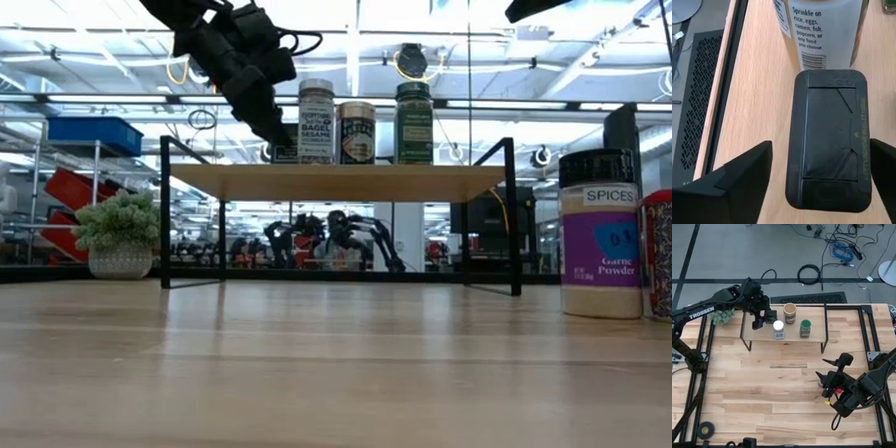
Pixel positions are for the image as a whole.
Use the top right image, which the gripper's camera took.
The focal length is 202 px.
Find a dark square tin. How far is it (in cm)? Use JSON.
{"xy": [831, 140], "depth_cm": 7.5}
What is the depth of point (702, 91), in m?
0.693
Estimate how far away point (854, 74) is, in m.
0.084
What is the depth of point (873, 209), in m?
0.138
